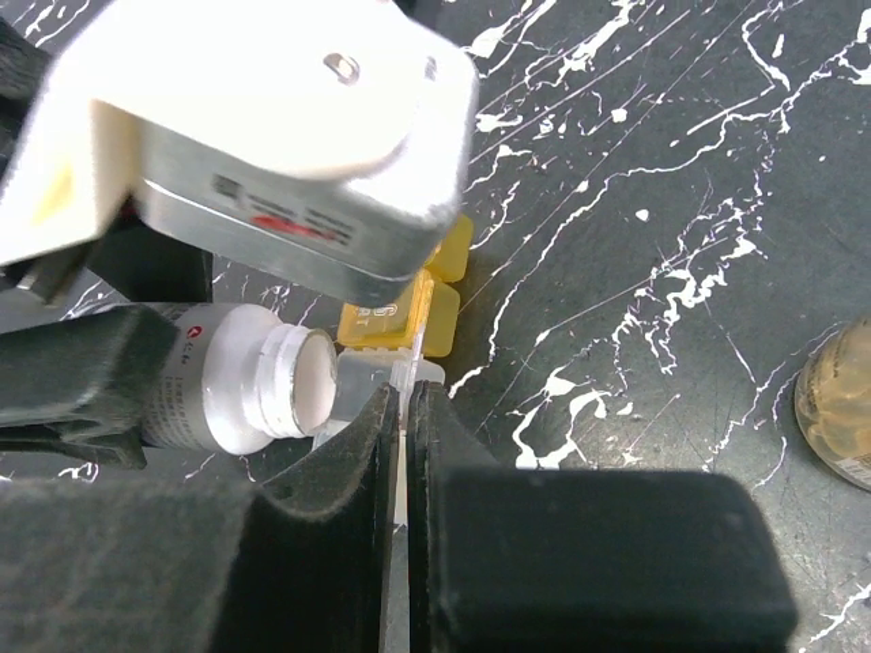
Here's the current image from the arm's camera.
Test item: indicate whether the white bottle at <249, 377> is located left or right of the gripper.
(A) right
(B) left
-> (B)
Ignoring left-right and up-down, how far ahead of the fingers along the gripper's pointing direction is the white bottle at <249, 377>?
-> 12 mm
